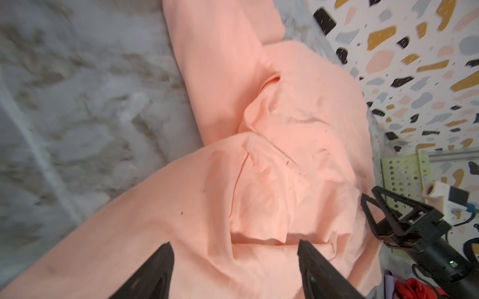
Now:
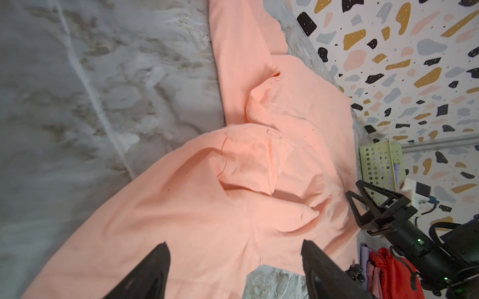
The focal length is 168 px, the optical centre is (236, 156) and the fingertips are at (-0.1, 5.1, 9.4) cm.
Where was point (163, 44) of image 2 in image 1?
[146, 60]
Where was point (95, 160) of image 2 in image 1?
[37, 242]
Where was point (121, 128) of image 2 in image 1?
[82, 187]
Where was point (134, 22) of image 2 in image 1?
[103, 32]
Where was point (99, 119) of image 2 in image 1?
[45, 180]
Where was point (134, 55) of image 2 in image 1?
[102, 80]
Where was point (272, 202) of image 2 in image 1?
[288, 254]
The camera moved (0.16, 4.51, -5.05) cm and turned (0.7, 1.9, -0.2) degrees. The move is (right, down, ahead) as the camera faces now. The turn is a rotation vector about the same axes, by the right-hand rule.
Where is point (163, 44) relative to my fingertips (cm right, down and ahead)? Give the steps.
Match in image 1: (146, 60)
Lens distortion: small
With the camera's turn undone = (146, 60) rotated by (-0.7, -1.9, 0.2) degrees = (140, 61)
Shift in x = 140 - 163 = -23 px
Pixels from centre = 140 - 236 = -96 px
Depth = (focal length * move right - pixels from centre * move ahead) / shift = (168 * 0.16 - (-96) * (-5.05)) / (-23) = (26.88 - 484.8) / (-23) = -457.92 / (-23) = 19.9 cm
Right of the camera: about -8.6 cm
Down from the camera: about -12.5 cm
Offset = (right, down, depth) - fingertips = (-8.6, -12.5, 19.9) - (-0.1, 5.1, 9.4) = (-8.5, -17.6, 10.5) cm
Would closing now pinch that exact spot? no
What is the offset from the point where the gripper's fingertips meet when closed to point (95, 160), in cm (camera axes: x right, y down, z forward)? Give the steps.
Match in image 1: (37, 242)
Lens distortion: small
With the camera's turn undone = (37, 242) rotated by (-0.7, -1.9, 0.2) degrees = (21, 248)
Shift in y = 248 - 160 = 88 px
Pixels from centre = 248 - 156 = 92 px
Depth = (focal length * move down - pixels from centre * move ahead) / shift = (168 * 4.51 - 92 * (-5.05)) / 88 = (757.68 - (-464.6)) / 88 = 1222.28 / 88 = 13.9 cm
Right of the camera = (x - centre x) * depth / focal length = (95 - 236) * 13.9 / 168 = -11.7 cm
Down from the camera = (y - centre y) * depth / focal length = (160 - 156) * 13.9 / 168 = 0.3 cm
Offset = (right, down, depth) - fingertips = (-11.7, 0.3, 13.9) - (-0.1, 5.1, 9.4) = (-11.6, -4.8, 4.5) cm
Would closing now pinch that exact spot? no
